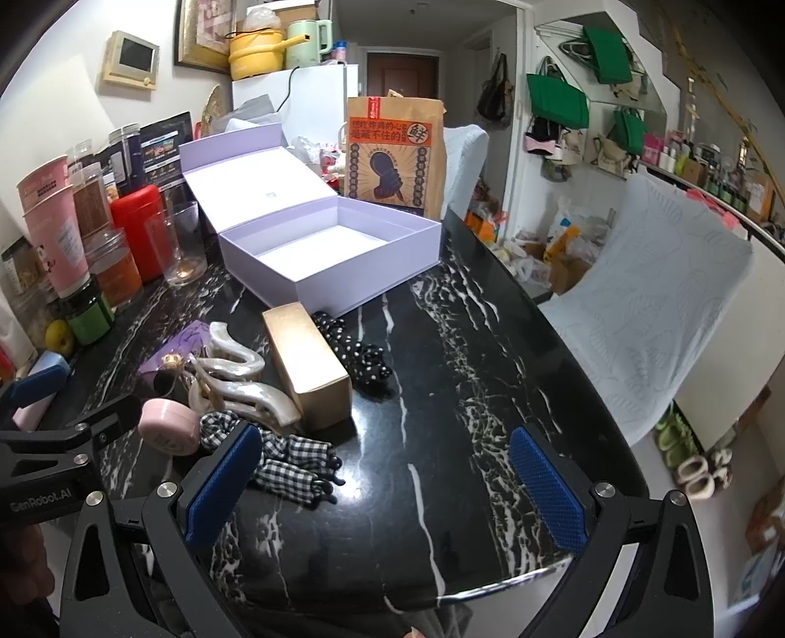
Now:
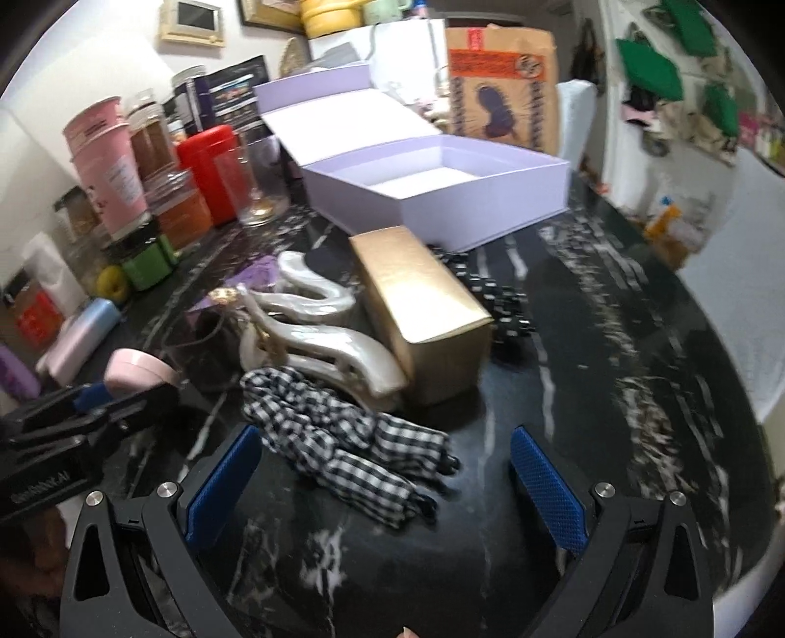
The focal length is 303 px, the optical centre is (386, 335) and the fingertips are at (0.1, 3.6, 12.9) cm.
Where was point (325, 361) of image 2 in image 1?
[248, 405]
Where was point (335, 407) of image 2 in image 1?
[262, 433]
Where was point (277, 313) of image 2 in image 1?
[214, 372]
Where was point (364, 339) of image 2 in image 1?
[272, 390]
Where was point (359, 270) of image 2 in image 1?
[268, 334]
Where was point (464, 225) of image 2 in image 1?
[348, 291]
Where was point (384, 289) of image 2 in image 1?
[283, 356]
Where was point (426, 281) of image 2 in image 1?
[310, 349]
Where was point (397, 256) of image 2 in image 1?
[292, 331]
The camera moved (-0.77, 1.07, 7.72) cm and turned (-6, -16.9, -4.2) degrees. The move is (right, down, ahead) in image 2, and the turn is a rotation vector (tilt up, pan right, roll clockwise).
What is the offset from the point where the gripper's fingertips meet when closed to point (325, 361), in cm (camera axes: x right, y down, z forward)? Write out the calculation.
Match in image 1: (248, 405)
Lens distortion: too large to triangulate
Depth ≈ 14.0 cm
Right of the camera = (x - centre x) × depth / focal length = (325 - 386) × 14.0 / 303 = -2.8 cm
Down from the camera = (y - centre y) × depth / focal length = (361 - 335) × 14.0 / 303 = 1.2 cm
From the fingertips = (right, down, depth) - fingertips = (-2.8, 1.2, 14.0) - (0.1, 3.6, 12.9) = (-2.9, -2.4, 1.1) cm
Is that point where the fingertips would close? no
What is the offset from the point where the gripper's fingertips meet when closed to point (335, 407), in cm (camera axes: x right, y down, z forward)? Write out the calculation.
Match in image 1: (262, 433)
Lens distortion: too large to triangulate
Depth ≈ 12.1 cm
Right of the camera = (x - centre x) × depth / focal length = (335 - 386) × 12.1 / 303 = -2.0 cm
Down from the camera = (y - centre y) × depth / focal length = (407 - 335) × 12.1 / 303 = 2.9 cm
From the fingertips = (right, down, depth) - fingertips = (-2.0, 2.9, 12.1) - (0.1, 3.6, 12.9) = (-2.1, -0.7, -0.8) cm
Is that point where the fingertips would close? maybe
